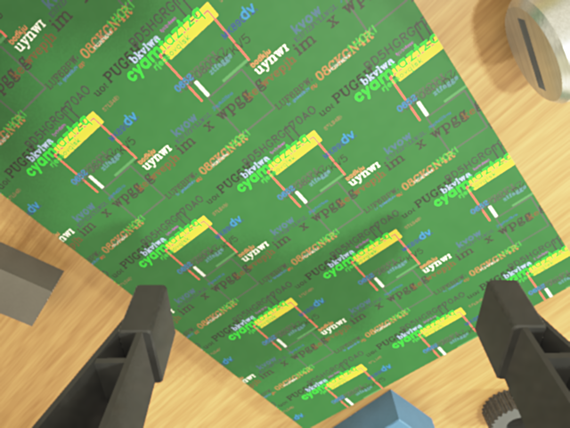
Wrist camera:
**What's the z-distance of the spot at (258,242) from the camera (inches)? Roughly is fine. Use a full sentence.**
The spot at (258,242) has a depth from the camera of 8 inches.

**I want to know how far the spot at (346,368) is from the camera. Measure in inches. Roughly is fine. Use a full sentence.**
From the viewpoint of this photo, the spot at (346,368) is 9 inches away.

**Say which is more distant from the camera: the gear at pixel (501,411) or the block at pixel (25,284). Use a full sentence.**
As for the gear at pixel (501,411) and the block at pixel (25,284), the farther away is the gear.

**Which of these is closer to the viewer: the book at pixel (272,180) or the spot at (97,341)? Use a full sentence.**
Comparing the book at pixel (272,180) with the spot at (97,341), the nearer to the camera is the book at pixel (272,180).

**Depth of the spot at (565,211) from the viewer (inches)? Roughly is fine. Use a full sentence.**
Seen from the camera, the spot at (565,211) lies at a depth of 8 inches.

